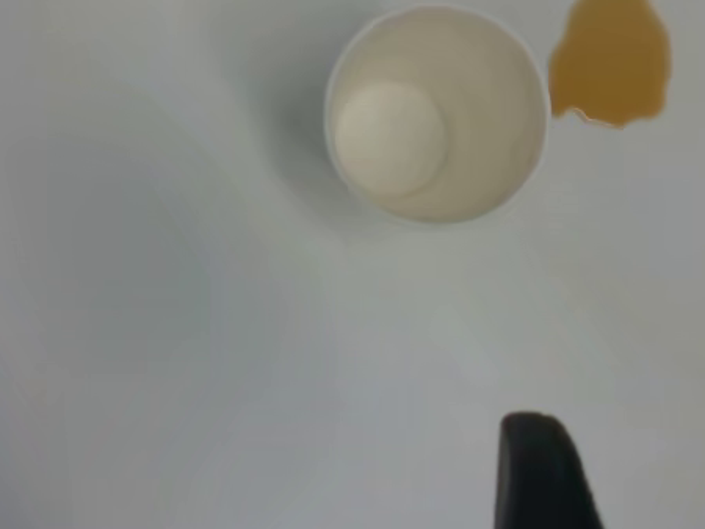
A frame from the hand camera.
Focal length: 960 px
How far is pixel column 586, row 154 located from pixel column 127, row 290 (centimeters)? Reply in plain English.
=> ~25.0 cm
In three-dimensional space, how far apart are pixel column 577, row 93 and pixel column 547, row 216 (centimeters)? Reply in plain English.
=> That's roughly 6.8 cm.
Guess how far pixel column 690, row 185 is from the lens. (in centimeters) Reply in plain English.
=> Pixel column 690, row 185 sits about 52.0 cm away.
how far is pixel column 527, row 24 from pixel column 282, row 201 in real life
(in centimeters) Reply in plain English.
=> I'd say 15.9 cm.
